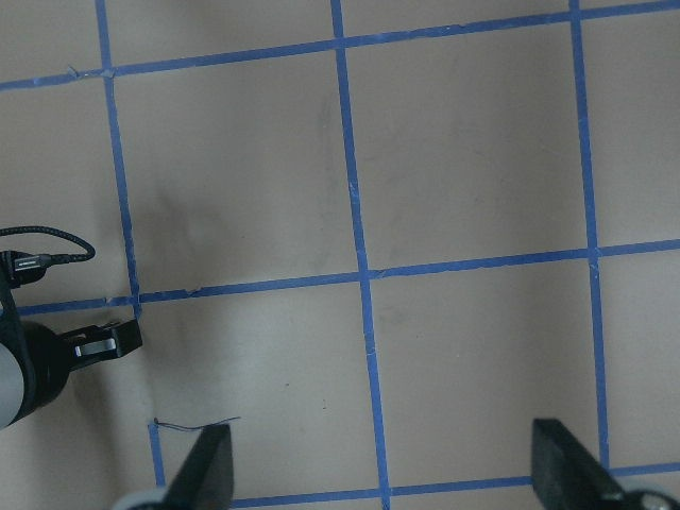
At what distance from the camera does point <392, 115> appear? ~19.9 in
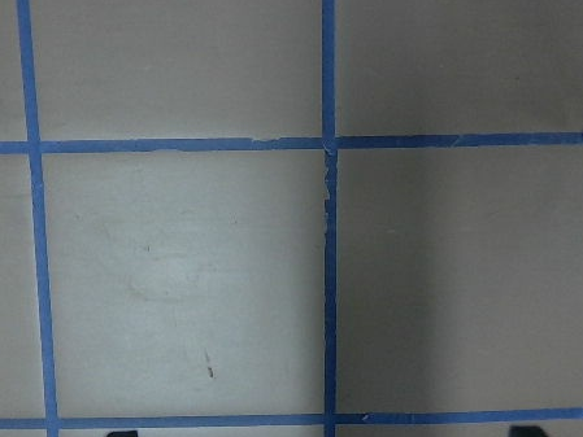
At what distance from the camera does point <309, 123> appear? ~19.2 in
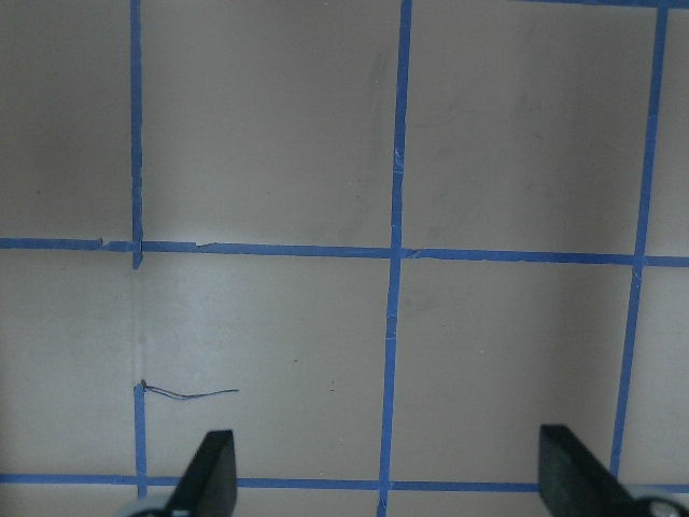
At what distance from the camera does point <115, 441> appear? ~19.7 in
